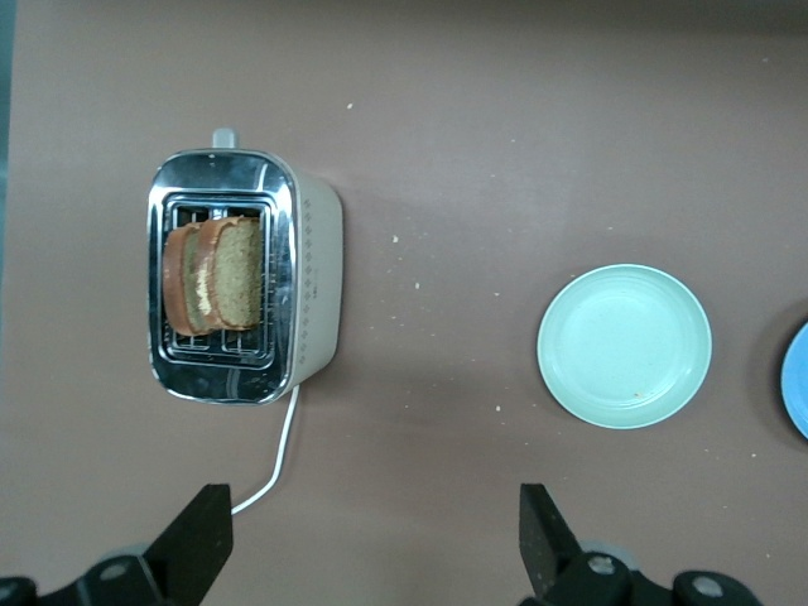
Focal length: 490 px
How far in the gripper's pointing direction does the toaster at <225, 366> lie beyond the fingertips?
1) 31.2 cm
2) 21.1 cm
1
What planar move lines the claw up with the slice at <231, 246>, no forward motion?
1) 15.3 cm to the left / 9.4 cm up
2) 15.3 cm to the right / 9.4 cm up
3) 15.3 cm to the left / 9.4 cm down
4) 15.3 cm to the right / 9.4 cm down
1
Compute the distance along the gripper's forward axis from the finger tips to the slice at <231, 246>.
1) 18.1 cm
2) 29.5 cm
2
